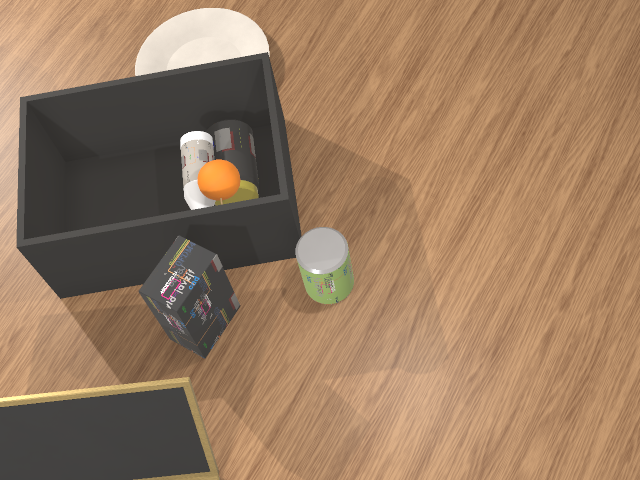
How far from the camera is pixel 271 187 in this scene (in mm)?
1481

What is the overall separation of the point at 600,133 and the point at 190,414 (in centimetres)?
76.8

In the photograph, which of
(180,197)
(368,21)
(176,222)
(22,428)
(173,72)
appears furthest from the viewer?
(368,21)

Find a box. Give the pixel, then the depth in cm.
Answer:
(191, 296), 123.0 cm

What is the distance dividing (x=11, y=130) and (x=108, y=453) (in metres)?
0.645

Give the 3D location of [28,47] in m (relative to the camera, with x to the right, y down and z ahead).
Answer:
(-0.524, -0.346, 1.684)

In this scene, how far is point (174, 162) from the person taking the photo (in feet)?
5.004

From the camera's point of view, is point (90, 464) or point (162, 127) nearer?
point (90, 464)

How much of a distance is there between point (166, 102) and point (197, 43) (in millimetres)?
229

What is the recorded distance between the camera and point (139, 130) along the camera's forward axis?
150.4 cm

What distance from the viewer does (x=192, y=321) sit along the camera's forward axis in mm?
1265

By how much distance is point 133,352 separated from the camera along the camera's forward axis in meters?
1.377

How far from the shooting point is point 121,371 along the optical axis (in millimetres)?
1364

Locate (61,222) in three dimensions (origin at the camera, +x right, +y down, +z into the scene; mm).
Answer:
(-406, -28, 1472)

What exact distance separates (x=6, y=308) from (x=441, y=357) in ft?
2.181

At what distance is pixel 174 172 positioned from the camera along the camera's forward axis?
1516 millimetres

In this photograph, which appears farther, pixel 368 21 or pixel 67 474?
pixel 368 21

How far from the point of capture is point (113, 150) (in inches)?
60.66
